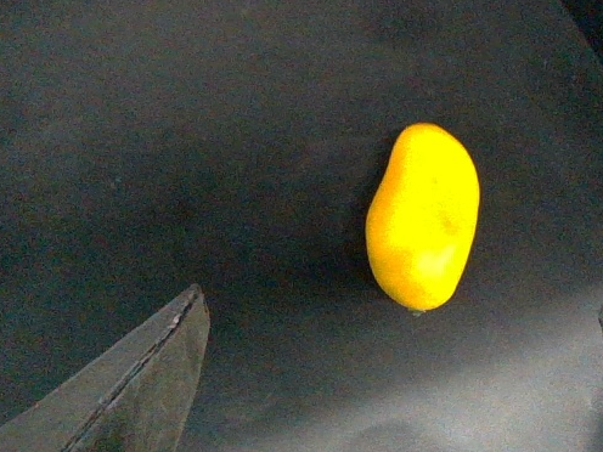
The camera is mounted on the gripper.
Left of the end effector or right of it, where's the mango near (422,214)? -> right
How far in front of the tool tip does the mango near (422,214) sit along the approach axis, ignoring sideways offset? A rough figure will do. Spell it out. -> fifteen centimetres
